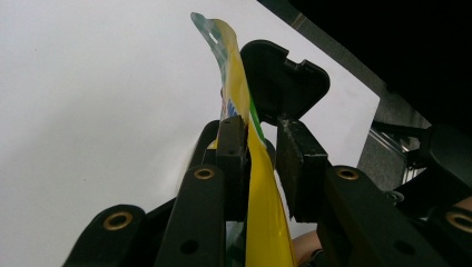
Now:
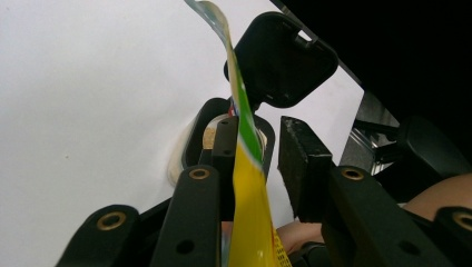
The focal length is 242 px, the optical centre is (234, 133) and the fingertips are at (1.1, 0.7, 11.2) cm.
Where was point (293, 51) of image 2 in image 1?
[284, 74]
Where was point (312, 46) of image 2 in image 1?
[301, 68]
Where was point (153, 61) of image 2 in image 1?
[161, 86]
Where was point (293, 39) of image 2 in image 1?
[282, 63]
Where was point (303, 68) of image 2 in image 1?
[296, 89]
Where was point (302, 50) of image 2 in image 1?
[292, 72]
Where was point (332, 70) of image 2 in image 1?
[325, 90]
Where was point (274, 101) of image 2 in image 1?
[273, 120]
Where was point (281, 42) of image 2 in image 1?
[270, 66]
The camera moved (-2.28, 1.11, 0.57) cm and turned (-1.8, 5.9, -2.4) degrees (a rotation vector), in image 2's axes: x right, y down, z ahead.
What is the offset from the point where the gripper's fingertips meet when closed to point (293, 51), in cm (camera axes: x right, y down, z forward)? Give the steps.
In image 1: (284, 74)
Lens distortion: small
Without the rotation = (284, 74) rotated by (1.8, -5.9, 2.4) degrees = (261, 69)
Shift in x = 261 - 293 = -32 px
Pixels from centre = 261 - 234 = 27 px
Depth = (focal length × move right - pixels from centre × move ahead) / shift = (242 × (-2.28) - 27 × 0.57) / (-32) = (-551.76 - 15.39) / (-32) = -567.15 / (-32) = 17.7 cm
Right of the camera = (x - centre x) × depth / focal length = (293 - 234) × 17.7 / 242 = 4.3 cm
Down from the camera = (y - centre y) × depth / focal length = (51 - 133) × 17.7 / 242 = -6.0 cm
From the fingertips = (right, down, depth) - fingertips = (4.3, -6.0, 17.7) - (1.1, 0.7, 11.2) = (3.2, -6.7, 6.5) cm
Would closing now pinch that exact spot? no
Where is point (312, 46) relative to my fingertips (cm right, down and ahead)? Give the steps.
In image 1: (301, 68)
Lens distortion: small
Without the rotation = (301, 68) rotated by (1.8, -5.9, 2.4) degrees = (278, 64)
Shift in x = 278 - 312 = -34 px
Pixels from centre = 278 - 234 = 44 px
Depth = (focal length × move right - pixels from centre × move ahead) / shift = (242 × (-2.28) - 44 × 0.57) / (-34) = (-551.76 - 25.08) / (-34) = -576.84 / (-34) = 17.0 cm
Right of the camera = (x - centre x) × depth / focal length = (312 - 234) × 17.0 / 242 = 5.5 cm
Down from the camera = (y - centre y) × depth / focal length = (46 - 133) × 17.0 / 242 = -6.1 cm
From the fingertips = (right, down, depth) - fingertips = (5.5, -6.1, 17.0) - (1.1, 0.7, 11.2) = (4.4, -6.8, 5.8) cm
Would closing now pinch that exact spot? no
